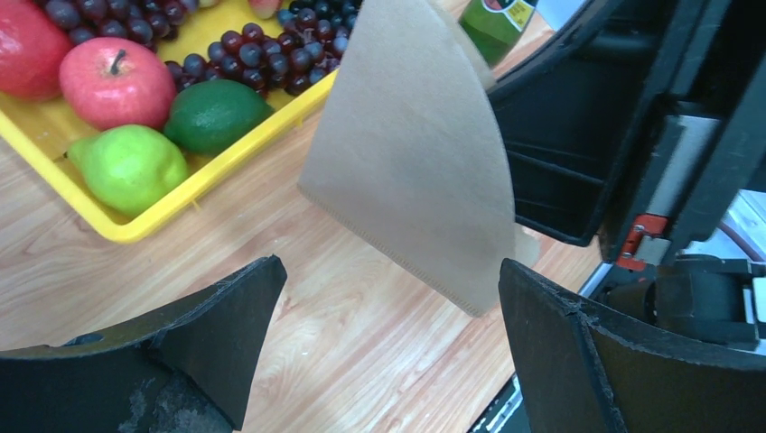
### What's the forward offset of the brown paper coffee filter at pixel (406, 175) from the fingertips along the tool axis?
31 mm ahead.

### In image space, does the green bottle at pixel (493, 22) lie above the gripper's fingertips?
Yes.

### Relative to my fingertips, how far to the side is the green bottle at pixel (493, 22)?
Approximately 103 mm right.

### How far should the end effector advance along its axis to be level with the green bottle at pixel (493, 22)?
Roughly 317 mm ahead of the tips.

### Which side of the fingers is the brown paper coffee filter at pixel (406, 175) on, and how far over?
Close to 8 mm right.

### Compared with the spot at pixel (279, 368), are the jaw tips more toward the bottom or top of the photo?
The jaw tips are closer to the top edge than the spot at pixel (279, 368).

